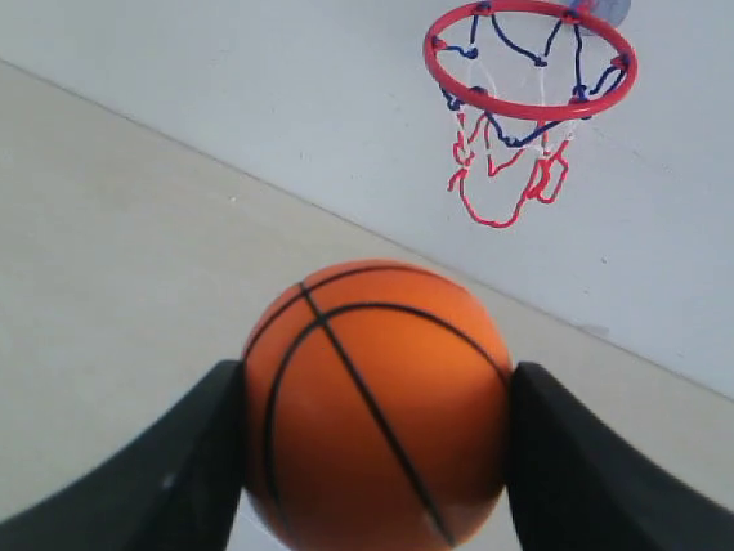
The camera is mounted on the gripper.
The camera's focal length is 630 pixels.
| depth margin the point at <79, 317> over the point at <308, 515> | 35.2 cm. |
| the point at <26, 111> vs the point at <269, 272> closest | The point at <269, 272>. |
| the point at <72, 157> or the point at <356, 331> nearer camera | The point at <356, 331>. |
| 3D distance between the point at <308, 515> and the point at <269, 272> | 40.8 cm. |
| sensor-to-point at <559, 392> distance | 10.5 cm. |
